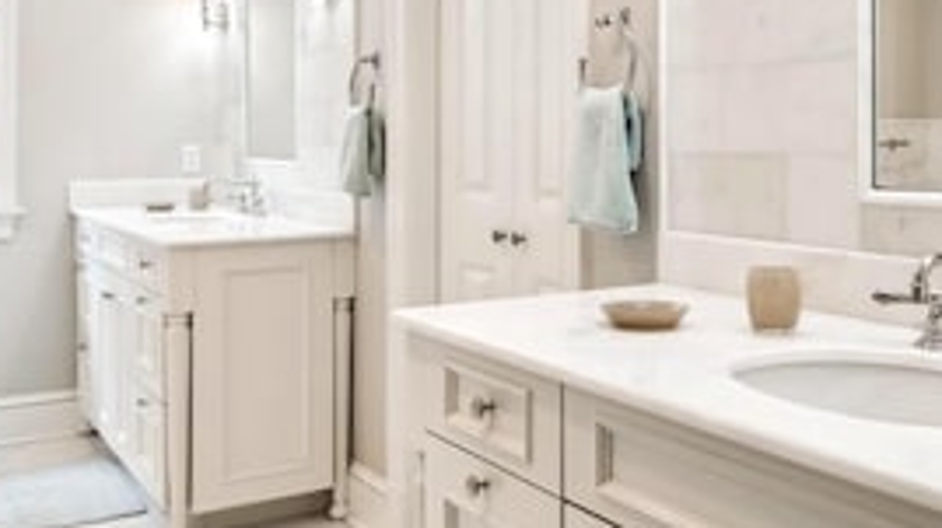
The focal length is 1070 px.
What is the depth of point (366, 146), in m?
3.195
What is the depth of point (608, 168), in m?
2.180
